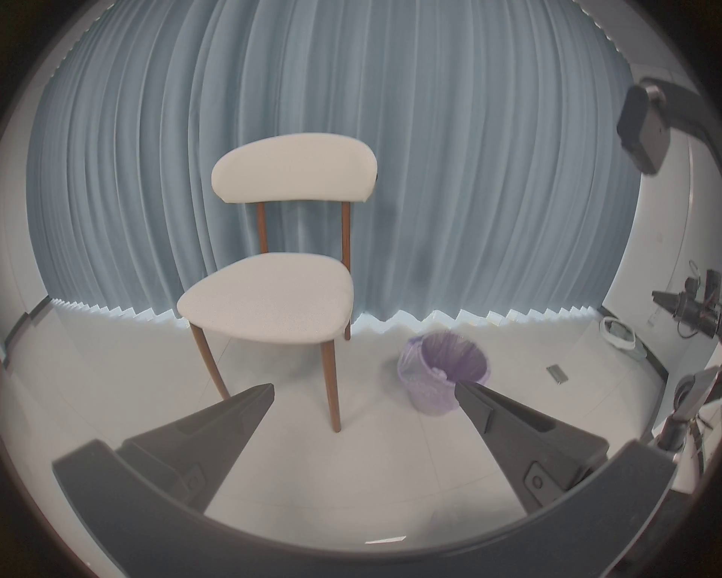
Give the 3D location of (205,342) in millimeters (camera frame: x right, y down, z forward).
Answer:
(-366, 125, 377)

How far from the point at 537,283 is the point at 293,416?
1408mm

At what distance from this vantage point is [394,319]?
1030 mm

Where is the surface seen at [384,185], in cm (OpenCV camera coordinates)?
(8.9, -39.3, 67.7)

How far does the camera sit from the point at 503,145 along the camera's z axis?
0.56 metres

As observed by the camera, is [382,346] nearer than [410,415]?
No

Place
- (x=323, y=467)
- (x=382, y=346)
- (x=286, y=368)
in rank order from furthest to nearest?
(x=382, y=346) → (x=286, y=368) → (x=323, y=467)

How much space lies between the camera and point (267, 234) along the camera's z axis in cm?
66.3

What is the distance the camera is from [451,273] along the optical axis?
3.083 ft

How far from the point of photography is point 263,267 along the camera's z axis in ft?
1.63

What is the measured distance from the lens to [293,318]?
0.34m

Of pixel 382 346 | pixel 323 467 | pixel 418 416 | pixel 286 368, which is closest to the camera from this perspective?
pixel 323 467

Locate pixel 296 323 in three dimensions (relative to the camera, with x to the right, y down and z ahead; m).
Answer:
(-0.111, 0.058, 0.325)

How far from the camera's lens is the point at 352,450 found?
475 mm

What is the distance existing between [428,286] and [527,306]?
0.78m

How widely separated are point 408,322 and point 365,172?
2.558 feet

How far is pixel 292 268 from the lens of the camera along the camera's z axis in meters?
0.51

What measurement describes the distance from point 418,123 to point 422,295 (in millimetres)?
728

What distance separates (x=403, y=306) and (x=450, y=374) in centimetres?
46.4

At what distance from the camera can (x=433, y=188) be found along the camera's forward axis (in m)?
0.70

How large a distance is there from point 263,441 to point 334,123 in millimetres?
1070

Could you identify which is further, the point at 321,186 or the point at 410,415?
the point at 410,415

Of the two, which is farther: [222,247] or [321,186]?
[222,247]
